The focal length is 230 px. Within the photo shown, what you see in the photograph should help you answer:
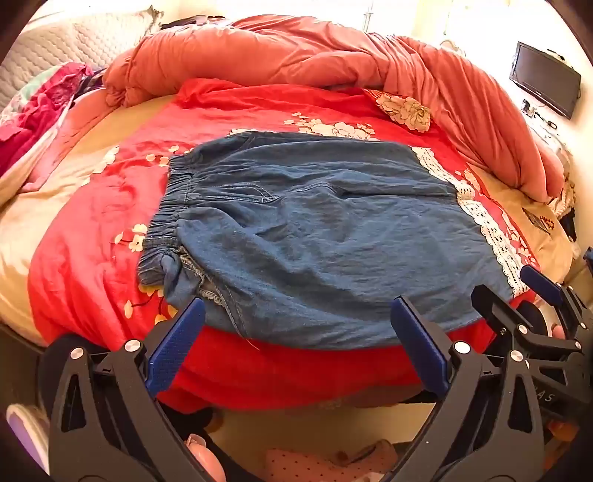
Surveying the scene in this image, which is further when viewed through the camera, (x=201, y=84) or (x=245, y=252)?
(x=201, y=84)

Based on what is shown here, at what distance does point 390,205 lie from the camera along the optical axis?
279 mm

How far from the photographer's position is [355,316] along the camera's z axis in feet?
0.575

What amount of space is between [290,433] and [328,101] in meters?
0.895

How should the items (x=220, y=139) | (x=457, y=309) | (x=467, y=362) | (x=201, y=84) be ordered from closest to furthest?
1. (x=467, y=362)
2. (x=457, y=309)
3. (x=220, y=139)
4. (x=201, y=84)

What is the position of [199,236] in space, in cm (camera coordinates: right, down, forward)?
(-8.3, 0.0, 18.4)

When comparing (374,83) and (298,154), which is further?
(374,83)

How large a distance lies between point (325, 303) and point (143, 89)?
33.34 inches

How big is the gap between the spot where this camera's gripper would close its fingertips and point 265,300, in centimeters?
3.8

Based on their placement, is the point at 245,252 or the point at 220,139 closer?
the point at 245,252

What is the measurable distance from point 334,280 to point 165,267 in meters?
0.140

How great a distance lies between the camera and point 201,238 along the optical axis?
0.183 metres

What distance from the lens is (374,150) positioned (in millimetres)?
378

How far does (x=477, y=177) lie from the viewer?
1.444 ft

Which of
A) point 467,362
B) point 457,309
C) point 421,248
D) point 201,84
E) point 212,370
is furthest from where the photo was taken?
point 201,84

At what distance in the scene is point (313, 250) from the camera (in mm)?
207

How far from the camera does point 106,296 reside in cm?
15.4

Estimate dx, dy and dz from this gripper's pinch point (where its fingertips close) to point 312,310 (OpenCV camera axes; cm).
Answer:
(1.4, 2.2, 4.1)

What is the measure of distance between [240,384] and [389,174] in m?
0.352

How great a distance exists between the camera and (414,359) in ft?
0.253

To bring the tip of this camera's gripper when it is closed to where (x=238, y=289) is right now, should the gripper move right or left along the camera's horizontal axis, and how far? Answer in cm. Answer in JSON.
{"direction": "left", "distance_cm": 4.0}

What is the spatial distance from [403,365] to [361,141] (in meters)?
0.359

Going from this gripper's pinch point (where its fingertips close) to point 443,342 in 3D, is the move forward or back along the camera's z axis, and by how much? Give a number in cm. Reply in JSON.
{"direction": "back", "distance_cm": 6.4}

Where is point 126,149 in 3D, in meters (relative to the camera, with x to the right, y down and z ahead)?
(-0.312, -0.162, 0.312)

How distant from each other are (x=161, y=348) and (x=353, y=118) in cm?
61.5

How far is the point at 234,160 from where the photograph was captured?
285 millimetres

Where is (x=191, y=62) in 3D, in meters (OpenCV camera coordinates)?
(-0.313, -0.521, 0.478)
